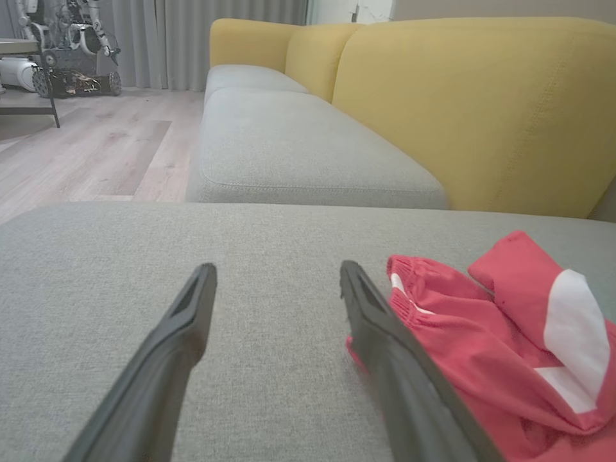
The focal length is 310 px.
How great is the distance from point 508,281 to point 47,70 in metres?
3.11

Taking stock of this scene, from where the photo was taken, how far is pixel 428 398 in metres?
0.06

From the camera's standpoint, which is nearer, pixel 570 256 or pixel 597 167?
pixel 570 256

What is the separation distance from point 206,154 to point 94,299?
498 mm

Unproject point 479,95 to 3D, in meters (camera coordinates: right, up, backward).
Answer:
(0.366, 0.292, -0.714)

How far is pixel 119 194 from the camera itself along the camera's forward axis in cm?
116.4

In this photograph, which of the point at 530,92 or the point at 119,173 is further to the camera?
the point at 119,173

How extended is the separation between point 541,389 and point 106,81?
3.47 metres

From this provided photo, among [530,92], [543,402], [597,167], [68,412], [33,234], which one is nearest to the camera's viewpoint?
[68,412]

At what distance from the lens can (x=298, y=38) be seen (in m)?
2.26

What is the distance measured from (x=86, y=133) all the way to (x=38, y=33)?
5.737 ft

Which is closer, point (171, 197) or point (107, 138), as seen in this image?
point (171, 197)

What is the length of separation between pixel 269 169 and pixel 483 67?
0.51 m

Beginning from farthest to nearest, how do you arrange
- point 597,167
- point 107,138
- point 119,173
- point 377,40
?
point 107,138 → point 119,173 → point 377,40 → point 597,167

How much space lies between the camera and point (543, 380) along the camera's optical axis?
0.19 metres

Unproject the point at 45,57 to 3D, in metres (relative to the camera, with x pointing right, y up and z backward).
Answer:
(-2.149, 1.442, -2.350)

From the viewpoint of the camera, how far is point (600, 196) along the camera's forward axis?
743 mm

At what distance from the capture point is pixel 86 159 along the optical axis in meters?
1.42

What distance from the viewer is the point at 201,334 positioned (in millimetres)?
80

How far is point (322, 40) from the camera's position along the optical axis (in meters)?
1.72

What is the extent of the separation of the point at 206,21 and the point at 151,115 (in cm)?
155.7

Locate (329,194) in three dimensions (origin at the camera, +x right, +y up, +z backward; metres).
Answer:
(0.041, 0.072, -0.629)

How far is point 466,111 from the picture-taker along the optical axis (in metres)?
0.74
